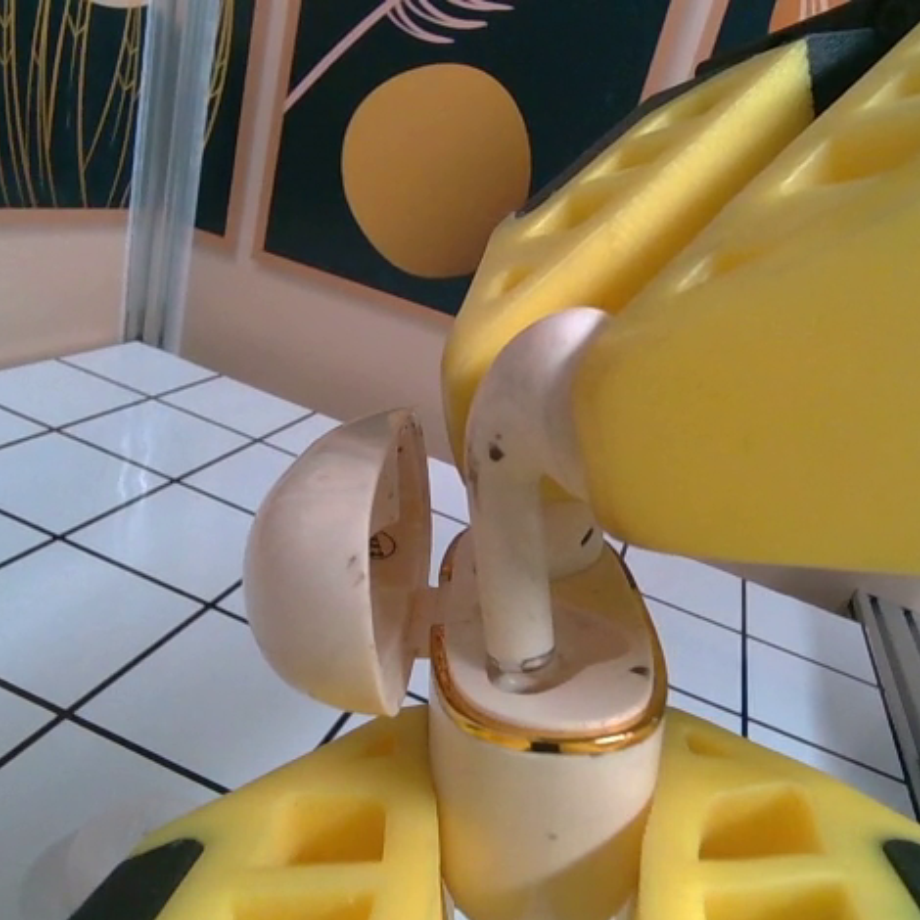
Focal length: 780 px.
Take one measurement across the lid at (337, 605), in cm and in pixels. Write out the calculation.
Actual span ≈ 3.1 cm
Endpoints: (337, 429), (337, 707)
Apparent span = 707 − 429 = 278 px
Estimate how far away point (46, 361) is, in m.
0.654
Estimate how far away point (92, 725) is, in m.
0.327
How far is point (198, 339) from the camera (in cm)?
79.1
